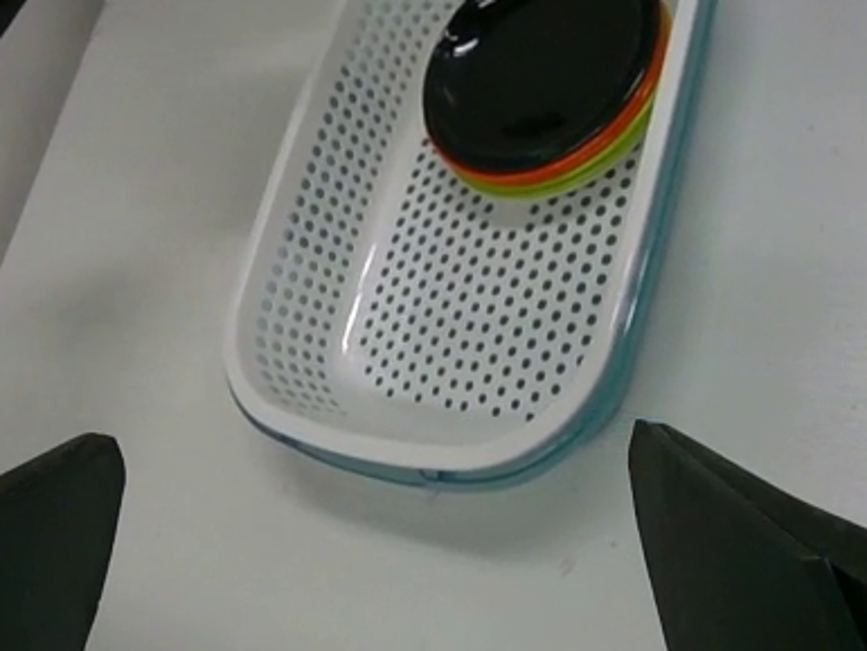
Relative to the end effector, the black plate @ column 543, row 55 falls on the right.
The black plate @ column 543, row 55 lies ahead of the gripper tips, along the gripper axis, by 36.4 cm.
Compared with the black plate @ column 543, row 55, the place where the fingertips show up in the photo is lower.
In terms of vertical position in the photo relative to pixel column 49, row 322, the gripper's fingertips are further down.
